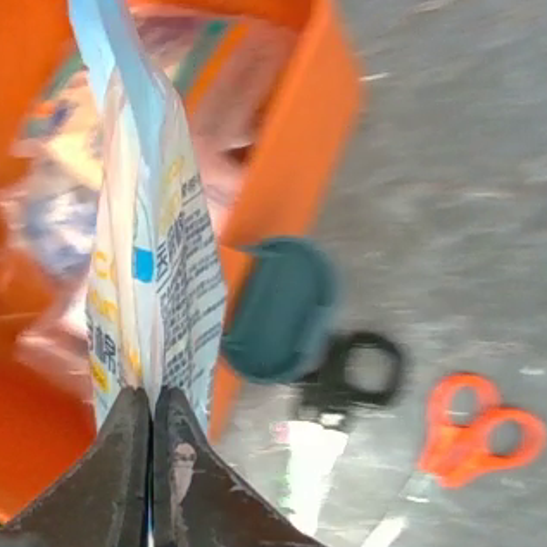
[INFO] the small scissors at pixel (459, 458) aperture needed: 4.3 cm.
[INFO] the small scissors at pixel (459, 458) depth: 32.2 cm.
